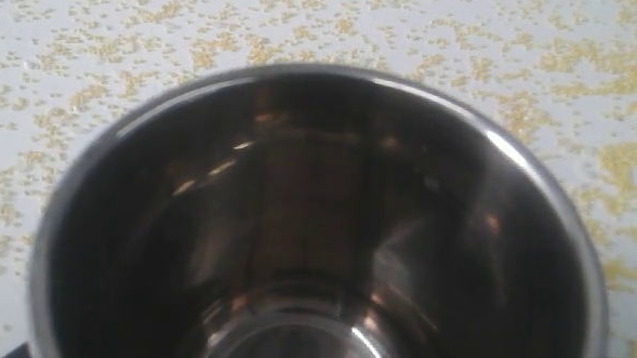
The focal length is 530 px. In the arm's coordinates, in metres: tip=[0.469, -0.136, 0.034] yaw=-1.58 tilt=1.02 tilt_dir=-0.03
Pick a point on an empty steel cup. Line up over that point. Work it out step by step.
Empty steel cup: pixel (314, 266)
Where the gripper would land: (293, 346)
Offset right in the image ≈ 0.005 m
Offset up in the image ≈ 0.015 m
Image right, in the arm's axes = (cos(yaw), sin(yaw)) = (cos(-1.58), sin(-1.58)) = (-0.009, -1.000)
Image up, in the arm's axes = (-sin(yaw), cos(yaw)) = (1.000, -0.009)
Move = offset right × image right + offset up × image up = 0.005 × (-0.009, -1.000) + 0.015 × (1.000, -0.009) = (0.015, -0.005) m
Goal = tip + move = (0.469, -0.136) + (0.015, -0.005) = (0.484, -0.141) m
Length of the move = √(0.015² + (-0.005)²) = 0.016 m
Lined up before moving (within 0.02 m)? 0.016 < 0.02, so yes
